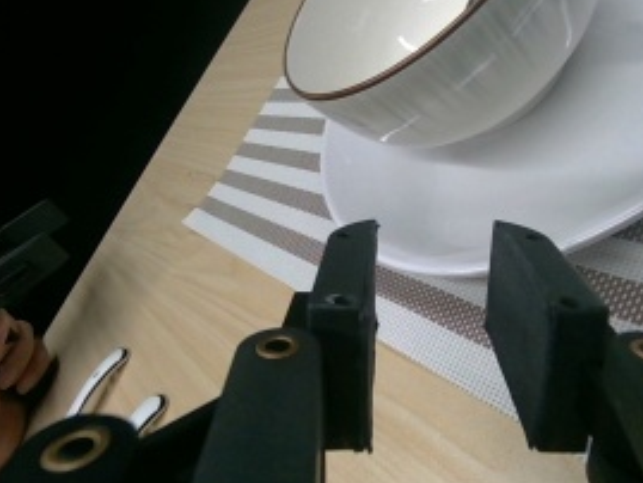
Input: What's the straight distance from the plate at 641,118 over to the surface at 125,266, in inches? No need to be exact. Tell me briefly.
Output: 15 in or so.
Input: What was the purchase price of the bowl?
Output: The photo cannot show that.
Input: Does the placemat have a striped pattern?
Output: Yes, it does.
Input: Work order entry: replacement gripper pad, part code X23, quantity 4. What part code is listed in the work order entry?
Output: The listed part code is X23.
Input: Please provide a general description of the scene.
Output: A light wooden table holds a striped placemat with crockery set on it, and two shiny metal handles lie nearby. The black jaws of a gripper extend into the foreground. The area beyond the table's edge is dark.
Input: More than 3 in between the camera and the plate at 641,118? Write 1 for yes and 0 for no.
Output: 1
